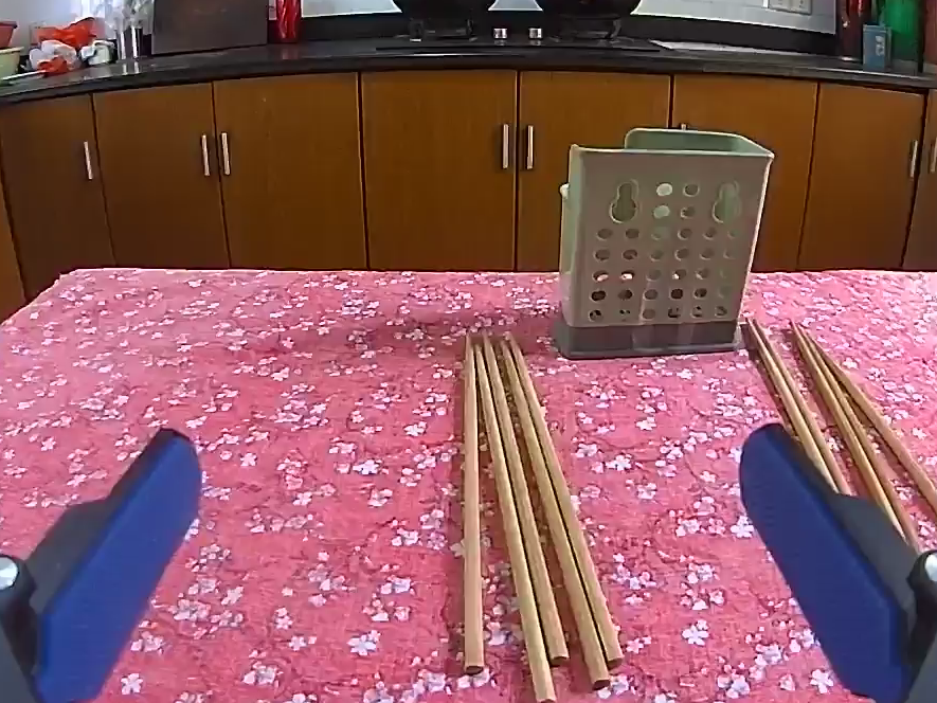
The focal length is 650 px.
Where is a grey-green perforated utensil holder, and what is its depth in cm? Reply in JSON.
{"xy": [663, 211], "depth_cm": 38.3}
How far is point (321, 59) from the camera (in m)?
1.44
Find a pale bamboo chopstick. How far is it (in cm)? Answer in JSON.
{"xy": [486, 402], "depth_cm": 36.0}
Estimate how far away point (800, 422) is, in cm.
32.7
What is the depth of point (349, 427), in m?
0.34
